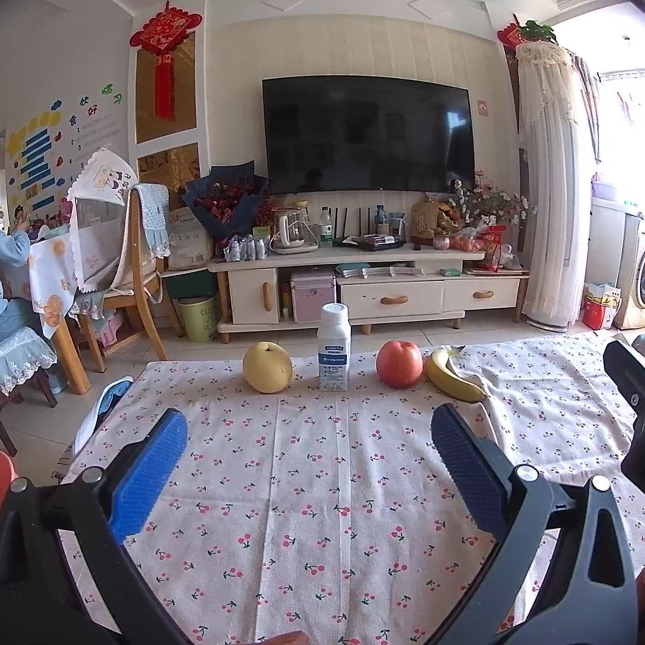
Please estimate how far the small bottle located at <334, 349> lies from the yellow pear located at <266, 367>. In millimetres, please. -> Roughly 107 millimetres in a straight line.
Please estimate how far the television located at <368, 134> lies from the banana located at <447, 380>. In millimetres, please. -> Roughly 1486 millimetres in a straight line.
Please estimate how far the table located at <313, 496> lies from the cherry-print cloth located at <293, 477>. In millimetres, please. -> Roughly 38 millimetres in a straight line.
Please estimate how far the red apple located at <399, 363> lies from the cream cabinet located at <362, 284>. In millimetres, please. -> Roughly 1058 millimetres in a straight line.
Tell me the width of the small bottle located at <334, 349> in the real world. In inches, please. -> That'd be about 2 inches.
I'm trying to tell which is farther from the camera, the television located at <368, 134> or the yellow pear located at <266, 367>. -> That would be the television.
